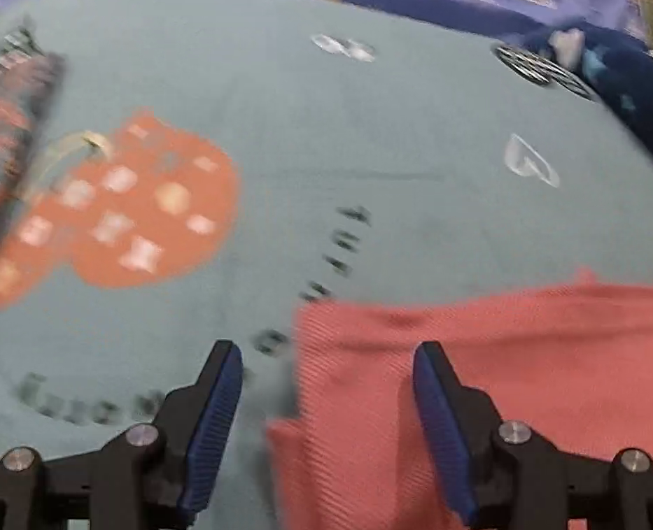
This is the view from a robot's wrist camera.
### How far off is the spot at pixel <253, 95> from whoever took this picture?
About 9.4 in.

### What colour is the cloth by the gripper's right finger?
It is coral red.

### Between the spot located at <378, 154> and the spot at pixel <609, 118>, how far is it?
About 12.8 in.

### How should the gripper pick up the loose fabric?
Pinch a fold and lift gently.

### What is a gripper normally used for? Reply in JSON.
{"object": "gripper", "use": "grasping and holding objects"}

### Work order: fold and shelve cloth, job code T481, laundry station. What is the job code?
T481

### Does the spot at pixel <481, 366> appear closer to the camera than the spot located at <378, 154> in this picture? Write 1 for yes and 0 for no.
1

### Quick sanity check: the spot at pixel <291, 185> more than 18 in out from the camera? Write 1 for yes and 0 for no.
0

